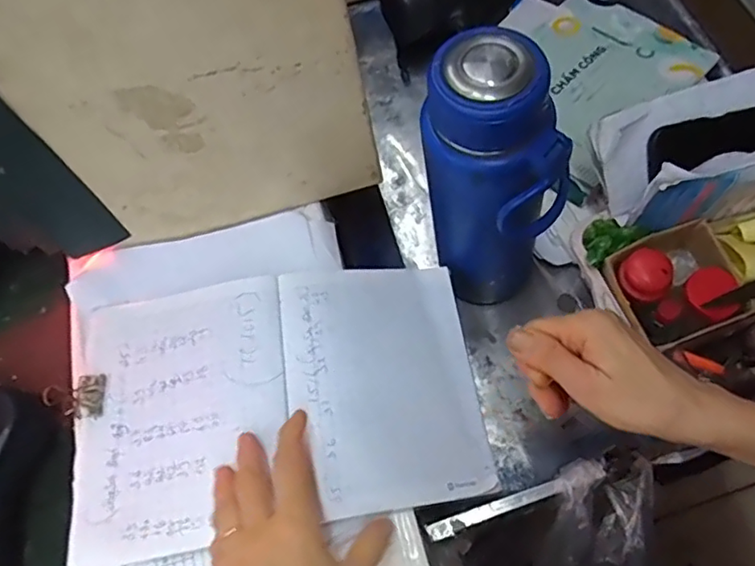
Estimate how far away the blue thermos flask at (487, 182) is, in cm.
49.2
